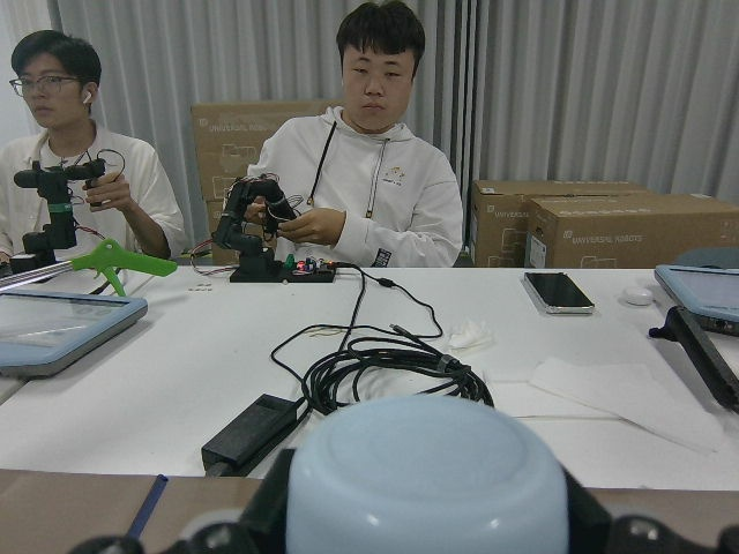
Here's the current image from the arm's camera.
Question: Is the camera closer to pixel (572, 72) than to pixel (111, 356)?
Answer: Nope.

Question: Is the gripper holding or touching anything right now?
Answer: A smooth, pale blue rounded object sits right in front of the camera, but it isn't clear whether the gripper is holding it or it is part of the device.

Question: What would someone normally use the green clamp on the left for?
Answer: It is normally used to grip things and hold them firmly in place.

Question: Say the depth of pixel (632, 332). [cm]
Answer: 81.2

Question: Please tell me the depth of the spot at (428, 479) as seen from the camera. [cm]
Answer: 10.9

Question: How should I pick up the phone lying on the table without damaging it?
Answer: Hold it gently by its edges and avoid pressing on the screen or dropping it.

